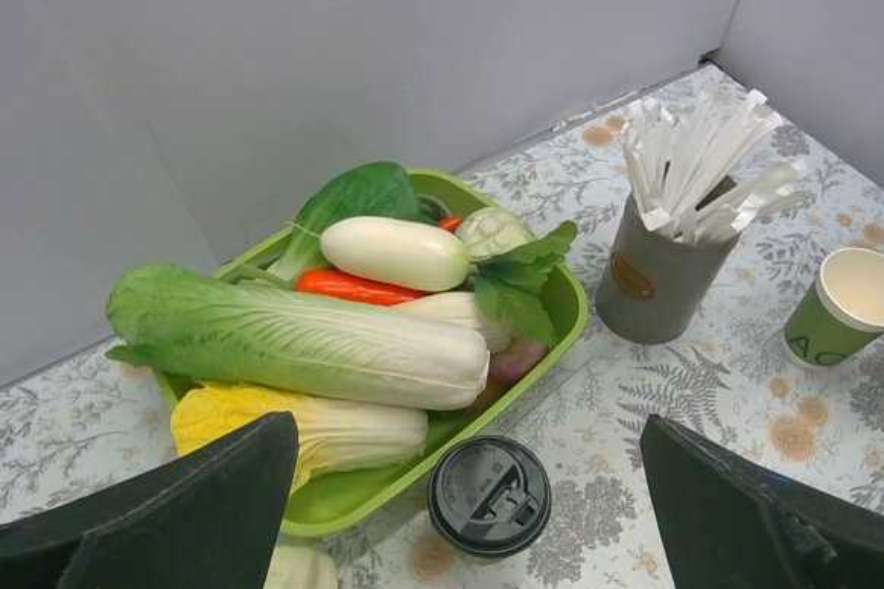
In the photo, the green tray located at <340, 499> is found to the left of the gripper.
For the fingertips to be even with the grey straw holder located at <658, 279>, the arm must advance 12.6 inches.
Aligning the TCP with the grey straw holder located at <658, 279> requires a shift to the right.
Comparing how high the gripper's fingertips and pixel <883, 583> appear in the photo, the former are higher.
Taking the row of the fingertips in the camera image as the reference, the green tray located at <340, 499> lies below it.
